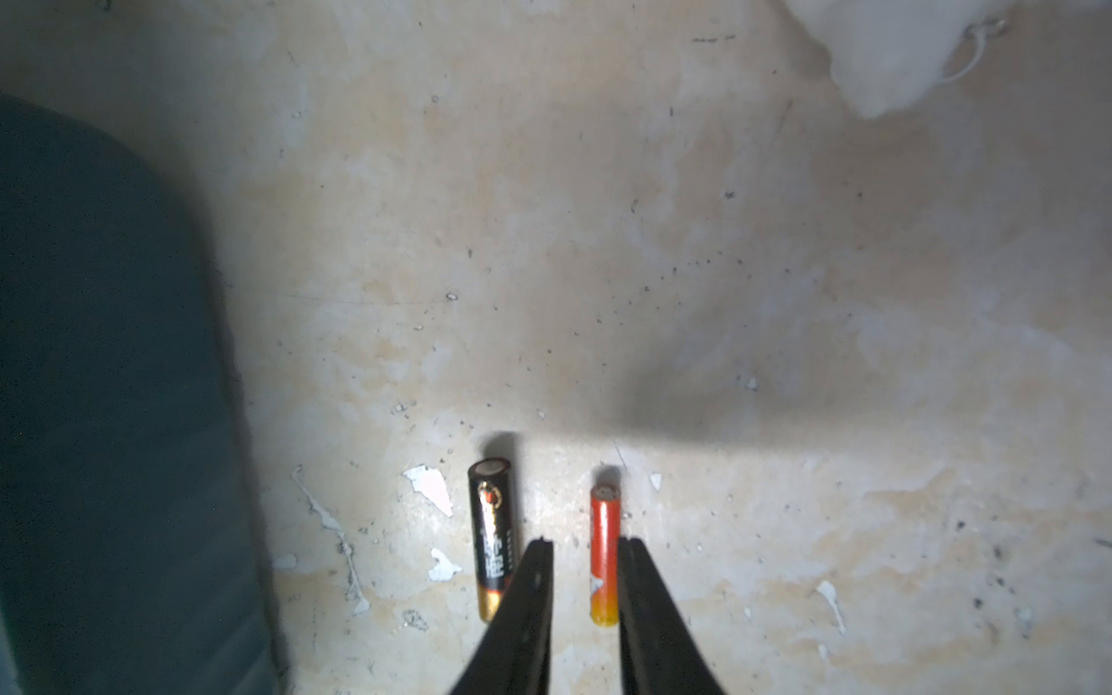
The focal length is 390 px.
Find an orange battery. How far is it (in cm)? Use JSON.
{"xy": [602, 557], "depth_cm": 12.6}
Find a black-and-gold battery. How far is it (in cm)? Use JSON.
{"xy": [494, 537], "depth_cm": 12.2}
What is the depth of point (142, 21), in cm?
11.9
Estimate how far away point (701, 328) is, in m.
0.124
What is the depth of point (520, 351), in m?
0.128
